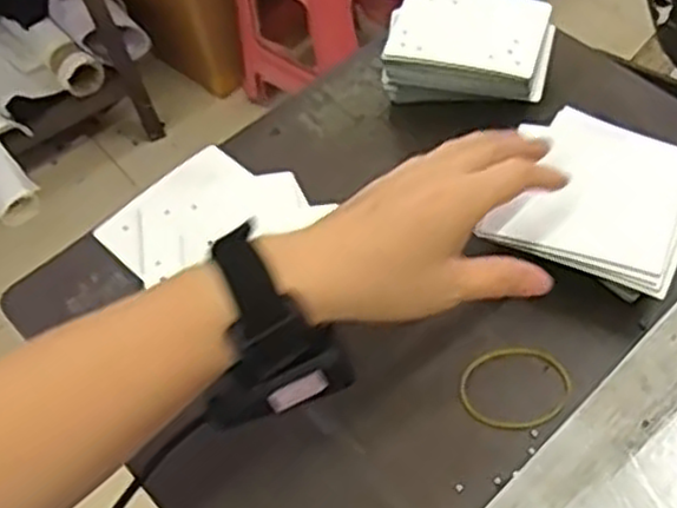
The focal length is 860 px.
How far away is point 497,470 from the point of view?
1.480ft

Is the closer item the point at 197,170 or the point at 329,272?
the point at 329,272

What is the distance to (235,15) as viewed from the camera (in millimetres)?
1896

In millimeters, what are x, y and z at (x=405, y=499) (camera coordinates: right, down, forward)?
(36, 130, 451)

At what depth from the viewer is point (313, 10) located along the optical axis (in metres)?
1.706

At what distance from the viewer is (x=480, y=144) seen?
44.8 cm

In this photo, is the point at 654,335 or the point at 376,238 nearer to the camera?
the point at 376,238

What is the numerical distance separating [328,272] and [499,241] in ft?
0.484

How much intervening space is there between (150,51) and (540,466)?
5.444 ft

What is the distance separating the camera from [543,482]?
41.3cm

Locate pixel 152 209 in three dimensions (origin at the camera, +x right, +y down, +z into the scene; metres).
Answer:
(-0.120, -0.029, 0.576)

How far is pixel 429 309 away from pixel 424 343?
0.091 meters

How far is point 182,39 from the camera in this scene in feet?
6.246

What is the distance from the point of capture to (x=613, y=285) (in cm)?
49.4

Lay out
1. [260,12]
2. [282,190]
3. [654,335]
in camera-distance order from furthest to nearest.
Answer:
[260,12], [282,190], [654,335]

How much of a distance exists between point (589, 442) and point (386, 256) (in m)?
0.142

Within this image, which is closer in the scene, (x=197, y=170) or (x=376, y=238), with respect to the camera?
(x=376, y=238)

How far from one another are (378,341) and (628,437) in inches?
5.96

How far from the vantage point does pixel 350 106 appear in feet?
2.016

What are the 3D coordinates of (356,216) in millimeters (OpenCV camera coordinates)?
(9, -18, 402)

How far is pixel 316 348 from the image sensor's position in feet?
1.373

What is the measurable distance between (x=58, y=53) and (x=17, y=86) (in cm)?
10.6

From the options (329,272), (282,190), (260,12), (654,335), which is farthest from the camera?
(260,12)
